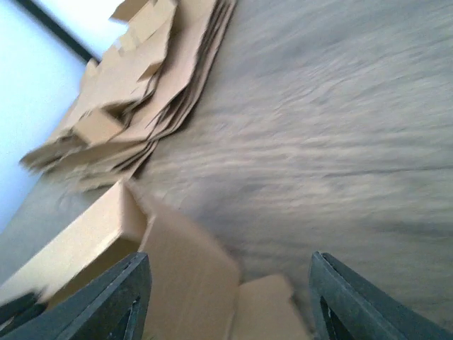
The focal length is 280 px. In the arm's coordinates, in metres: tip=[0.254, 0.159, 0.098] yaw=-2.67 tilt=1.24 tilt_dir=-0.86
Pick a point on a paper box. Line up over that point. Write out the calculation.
Paper box: at (199, 297)
Going straight down, the gripper lands at: (322, 322)
Gap right in the picture ≈ -0.055 m
Gap up in the picture ≈ 0.013 m
Picture right, in the arm's axes = (cos(yaw), sin(yaw)) = (cos(-2.67), sin(-2.67)) = (-0.891, -0.454)
Picture up, in the arm's axes = (-sin(yaw), cos(yaw)) = (0.454, -0.891)
Move = gap right × picture right + gap up × picture up = -0.055 × (-0.891, -0.454) + 0.013 × (0.454, -0.891) = (0.055, 0.013) m
New position = tip + move = (0.254, 0.159) + (0.055, 0.013) = (0.309, 0.172) m
Length of the move = √(0.055² + 0.013²) = 0.057 m
Already lined up (within 0.02 m)? 0.057 ≥ 0.02, so no
